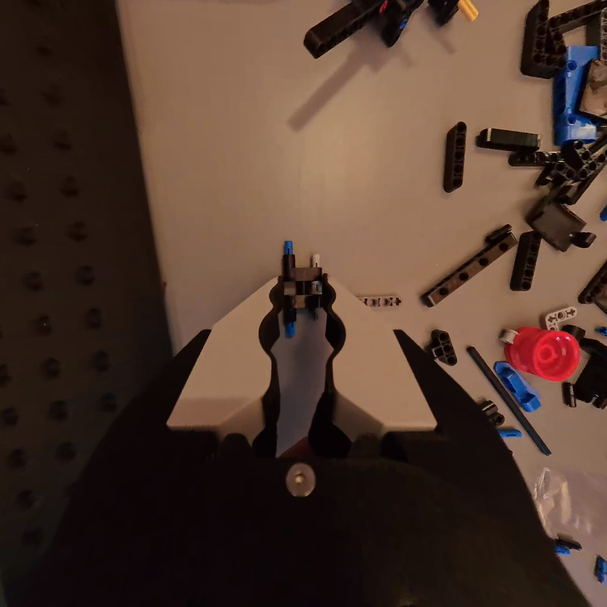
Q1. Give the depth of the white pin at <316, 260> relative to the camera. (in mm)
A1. Roughly 155mm

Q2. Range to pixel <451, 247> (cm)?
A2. Roughly 16.6cm

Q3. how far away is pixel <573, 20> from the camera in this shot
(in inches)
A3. Roughly 6.1in

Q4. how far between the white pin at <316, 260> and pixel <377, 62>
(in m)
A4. Roughly 0.126m

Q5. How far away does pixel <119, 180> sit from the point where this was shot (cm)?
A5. Roughly 13.2cm

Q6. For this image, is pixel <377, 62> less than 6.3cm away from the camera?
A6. No

